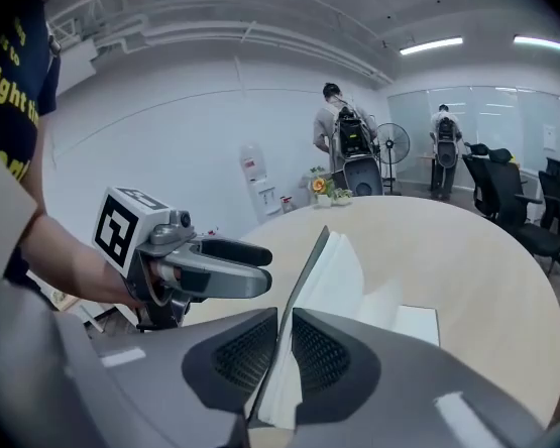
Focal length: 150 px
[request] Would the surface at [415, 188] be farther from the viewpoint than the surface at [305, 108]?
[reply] yes
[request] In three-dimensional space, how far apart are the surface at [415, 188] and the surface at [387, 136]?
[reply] 1.46 metres
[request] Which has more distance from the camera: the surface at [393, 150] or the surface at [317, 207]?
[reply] the surface at [393, 150]
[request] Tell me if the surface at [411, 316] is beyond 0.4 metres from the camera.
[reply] no
